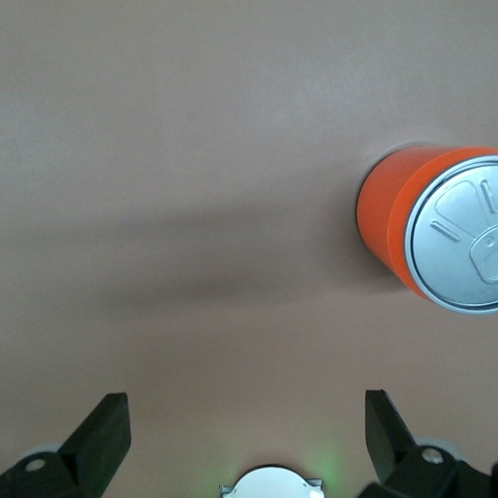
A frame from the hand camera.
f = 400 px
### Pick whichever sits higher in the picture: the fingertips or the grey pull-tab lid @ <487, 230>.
the grey pull-tab lid @ <487, 230>

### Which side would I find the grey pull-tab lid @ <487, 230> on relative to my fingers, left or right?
right

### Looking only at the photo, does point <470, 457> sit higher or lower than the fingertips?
lower

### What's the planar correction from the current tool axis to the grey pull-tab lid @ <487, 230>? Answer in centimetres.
right by 22.6, up by 5.2

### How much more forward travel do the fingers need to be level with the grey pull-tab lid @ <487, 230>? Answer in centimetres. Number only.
24.2

